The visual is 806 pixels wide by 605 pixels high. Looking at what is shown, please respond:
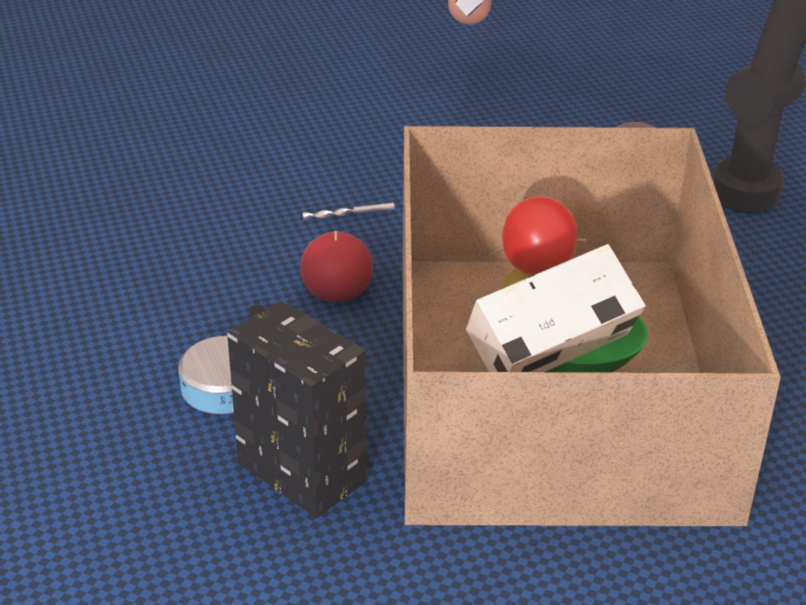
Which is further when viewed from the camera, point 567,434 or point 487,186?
point 487,186

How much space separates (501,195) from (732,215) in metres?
0.31

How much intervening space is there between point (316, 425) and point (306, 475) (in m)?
0.06

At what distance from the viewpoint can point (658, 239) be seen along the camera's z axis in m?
1.51

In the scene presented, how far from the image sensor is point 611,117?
1798 mm

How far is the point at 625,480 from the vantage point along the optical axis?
1.18 meters

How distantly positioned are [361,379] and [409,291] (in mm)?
89

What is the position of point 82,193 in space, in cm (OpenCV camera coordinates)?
(-37.8, -12.8, 163.8)

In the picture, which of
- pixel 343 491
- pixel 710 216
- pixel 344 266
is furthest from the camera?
pixel 344 266

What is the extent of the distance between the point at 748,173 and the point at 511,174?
318mm

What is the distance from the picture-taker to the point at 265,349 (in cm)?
116.3

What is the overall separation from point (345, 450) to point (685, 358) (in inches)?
15.45

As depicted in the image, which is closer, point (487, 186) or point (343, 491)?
point (343, 491)

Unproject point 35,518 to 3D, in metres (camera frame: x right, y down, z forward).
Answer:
(-0.322, 0.189, 1.216)

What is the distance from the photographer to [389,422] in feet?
4.34

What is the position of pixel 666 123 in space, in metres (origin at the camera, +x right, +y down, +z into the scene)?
(0.339, -0.231, 1.787)

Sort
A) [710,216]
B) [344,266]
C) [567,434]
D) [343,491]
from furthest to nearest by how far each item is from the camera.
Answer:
[344,266] > [710,216] > [343,491] > [567,434]

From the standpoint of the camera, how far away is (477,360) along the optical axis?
1.39m

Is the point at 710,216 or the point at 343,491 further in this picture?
the point at 710,216

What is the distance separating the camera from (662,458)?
1169mm

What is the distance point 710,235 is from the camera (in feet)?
4.40

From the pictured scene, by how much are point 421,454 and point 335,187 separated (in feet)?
1.85

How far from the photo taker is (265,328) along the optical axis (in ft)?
3.89
